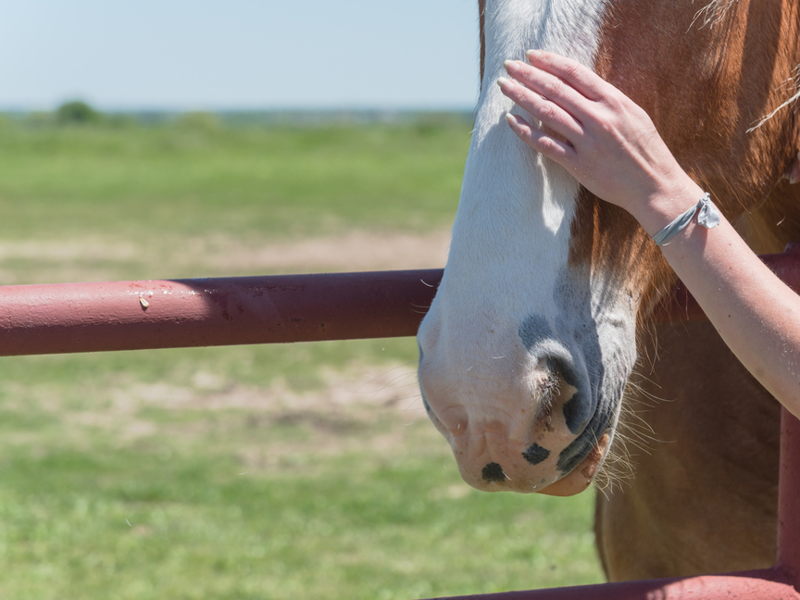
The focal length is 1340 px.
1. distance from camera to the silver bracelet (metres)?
Roughly 1.083 m
